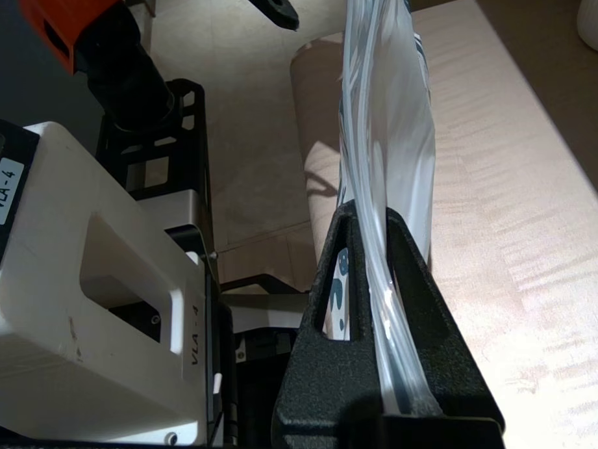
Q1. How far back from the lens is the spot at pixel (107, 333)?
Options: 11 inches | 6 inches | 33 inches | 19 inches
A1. 11 inches

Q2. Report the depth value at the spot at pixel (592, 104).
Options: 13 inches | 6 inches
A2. 13 inches

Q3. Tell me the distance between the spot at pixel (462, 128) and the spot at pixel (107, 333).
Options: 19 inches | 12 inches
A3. 12 inches

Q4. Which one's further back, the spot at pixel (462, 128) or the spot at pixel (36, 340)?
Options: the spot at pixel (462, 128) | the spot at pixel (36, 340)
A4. the spot at pixel (462, 128)

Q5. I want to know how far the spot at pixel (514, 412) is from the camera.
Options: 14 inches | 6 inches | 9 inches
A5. 9 inches

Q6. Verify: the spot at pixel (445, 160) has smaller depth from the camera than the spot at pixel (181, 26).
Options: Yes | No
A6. Yes

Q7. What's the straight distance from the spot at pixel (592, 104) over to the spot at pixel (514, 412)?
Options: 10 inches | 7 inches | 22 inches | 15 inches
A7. 10 inches

